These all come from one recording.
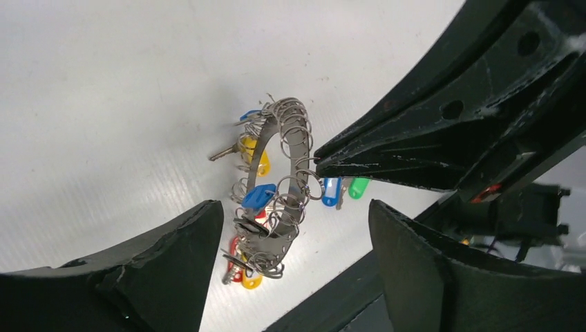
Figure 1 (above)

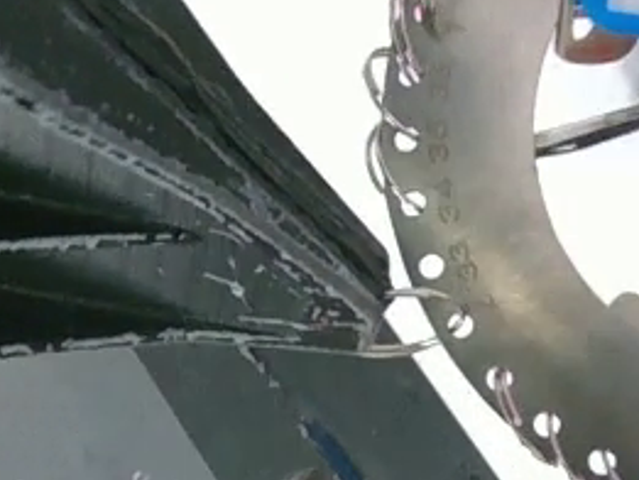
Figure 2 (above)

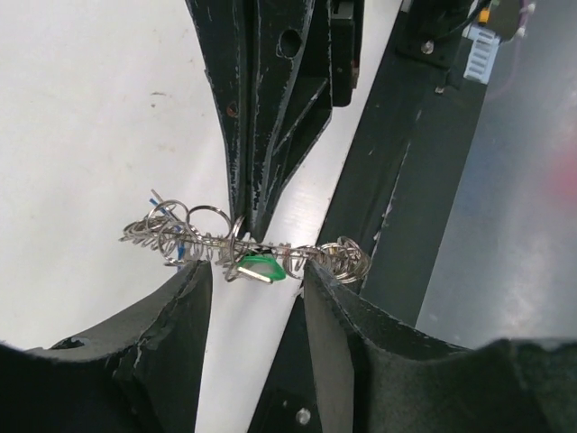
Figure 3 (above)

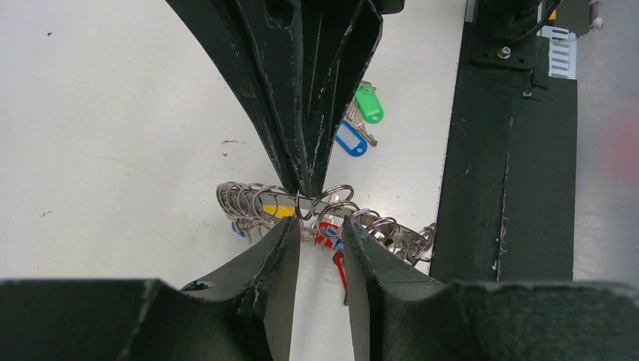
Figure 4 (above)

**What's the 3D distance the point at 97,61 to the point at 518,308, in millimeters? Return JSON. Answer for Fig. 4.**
{"estimate_mm": 538}

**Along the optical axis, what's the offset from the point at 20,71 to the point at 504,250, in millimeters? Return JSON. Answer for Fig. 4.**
{"estimate_mm": -117}

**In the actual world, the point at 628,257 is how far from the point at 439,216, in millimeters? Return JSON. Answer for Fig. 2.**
{"estimate_mm": 92}

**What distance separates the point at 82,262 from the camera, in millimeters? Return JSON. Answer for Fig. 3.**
{"estimate_mm": 406}

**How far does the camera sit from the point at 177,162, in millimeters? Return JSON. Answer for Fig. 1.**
{"estimate_mm": 312}

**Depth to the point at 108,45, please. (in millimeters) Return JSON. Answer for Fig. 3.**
{"estimate_mm": 460}

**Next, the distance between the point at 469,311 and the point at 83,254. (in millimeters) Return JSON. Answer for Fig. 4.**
{"estimate_mm": 431}

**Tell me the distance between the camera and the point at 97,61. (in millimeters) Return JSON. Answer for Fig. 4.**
{"estimate_mm": 428}

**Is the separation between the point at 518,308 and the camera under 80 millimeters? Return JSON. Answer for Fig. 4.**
{"estimate": true}

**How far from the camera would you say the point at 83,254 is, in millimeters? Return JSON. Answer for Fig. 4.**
{"estimate_mm": 355}

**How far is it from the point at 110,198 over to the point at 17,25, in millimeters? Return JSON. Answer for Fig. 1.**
{"estimate_mm": 174}

